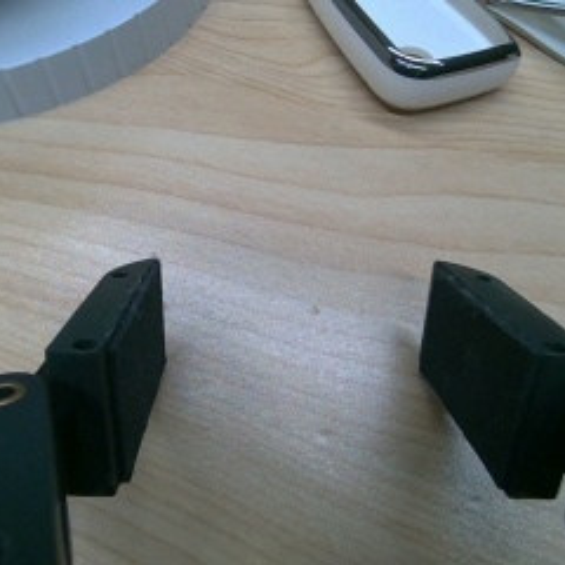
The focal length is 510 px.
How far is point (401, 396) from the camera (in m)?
0.104
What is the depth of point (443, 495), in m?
0.095
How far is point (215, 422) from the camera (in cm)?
10.2
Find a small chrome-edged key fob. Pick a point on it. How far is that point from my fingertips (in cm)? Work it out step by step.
Where the fingertips would meet: pixel (293, 312), depth ≈ 11.2 cm
Small chrome-edged key fob: pixel (431, 52), depth ≈ 13.2 cm
Ahead = object depth − fingertip depth = 13.2 − 11.2 = 2.0 cm
Right of the fingertips ≈ 3.8 cm
Down from the fingertips ≈ -6.6 cm
Distance = √(ahead² + right² + down²) = √(2.0² + 3.8² + (-6.6)²) = 7.9 cm
